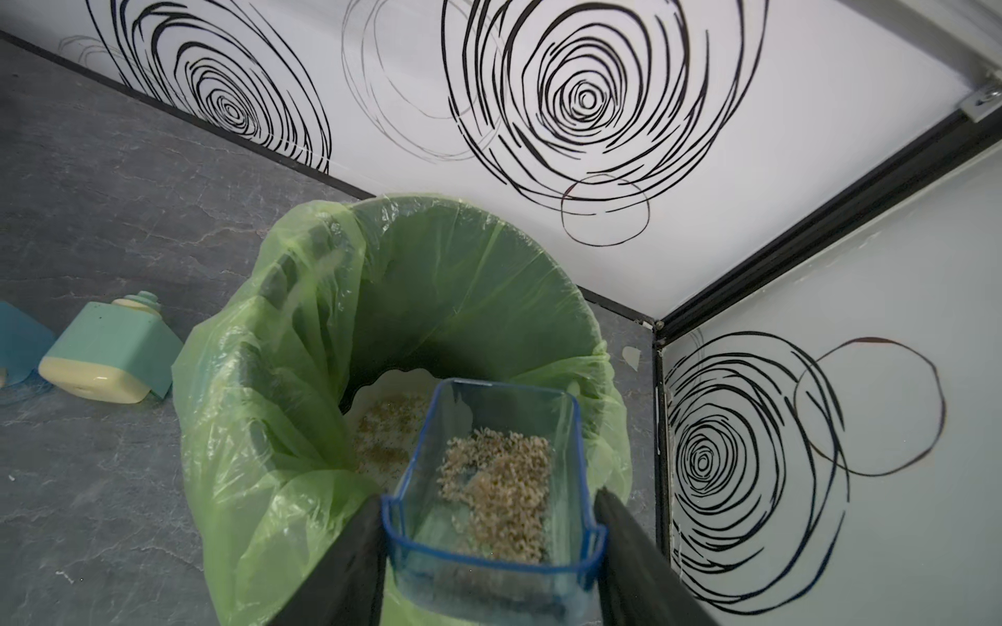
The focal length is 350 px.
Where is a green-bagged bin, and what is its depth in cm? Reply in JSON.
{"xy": [450, 228], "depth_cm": 24.7}
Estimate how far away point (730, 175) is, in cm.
41.1
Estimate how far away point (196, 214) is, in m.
0.441
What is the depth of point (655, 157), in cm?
41.9
